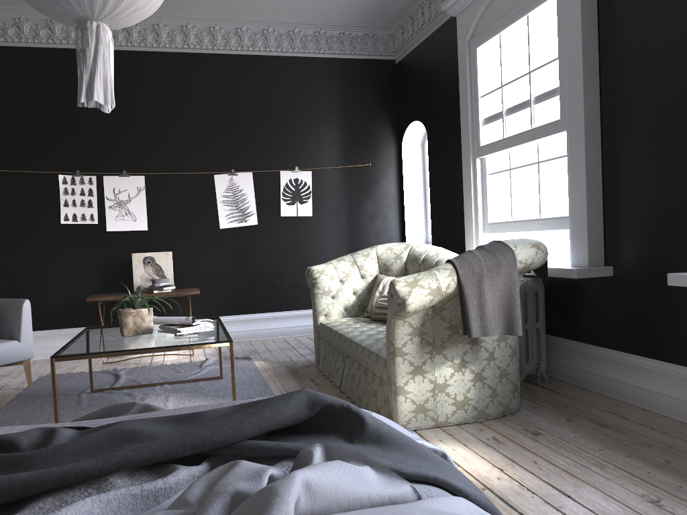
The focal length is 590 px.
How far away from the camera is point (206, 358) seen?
6.13 metres

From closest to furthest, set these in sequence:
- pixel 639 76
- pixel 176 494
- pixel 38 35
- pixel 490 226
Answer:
pixel 176 494
pixel 639 76
pixel 490 226
pixel 38 35

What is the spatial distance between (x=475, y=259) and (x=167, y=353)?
4.46m

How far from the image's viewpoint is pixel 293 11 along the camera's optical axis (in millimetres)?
7015

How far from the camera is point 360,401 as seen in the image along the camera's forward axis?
13.7ft

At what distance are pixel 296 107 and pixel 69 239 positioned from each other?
3.13m

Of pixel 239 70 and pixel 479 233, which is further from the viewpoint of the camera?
pixel 239 70

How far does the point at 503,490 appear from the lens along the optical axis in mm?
2723

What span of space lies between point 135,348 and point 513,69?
12.2 feet

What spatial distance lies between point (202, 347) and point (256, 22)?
16.0ft

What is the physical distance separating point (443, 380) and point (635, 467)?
1.13 m

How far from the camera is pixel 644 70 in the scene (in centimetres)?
373

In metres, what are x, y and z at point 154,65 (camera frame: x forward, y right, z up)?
(7.02, -2.23, 2.41)

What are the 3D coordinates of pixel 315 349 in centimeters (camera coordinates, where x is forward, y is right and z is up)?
(577, -27, -77)

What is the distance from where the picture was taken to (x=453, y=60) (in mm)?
6210

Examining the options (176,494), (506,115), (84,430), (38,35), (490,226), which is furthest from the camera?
(38,35)

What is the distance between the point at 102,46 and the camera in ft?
8.98

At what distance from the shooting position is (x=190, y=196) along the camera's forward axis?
7.18 meters

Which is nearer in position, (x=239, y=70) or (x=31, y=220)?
(x=31, y=220)

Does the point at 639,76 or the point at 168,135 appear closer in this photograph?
the point at 639,76

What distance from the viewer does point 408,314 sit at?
342cm

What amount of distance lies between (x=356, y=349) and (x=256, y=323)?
327 cm

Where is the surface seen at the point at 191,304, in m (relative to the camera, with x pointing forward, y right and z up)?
(7.22, -1.84, -0.43)
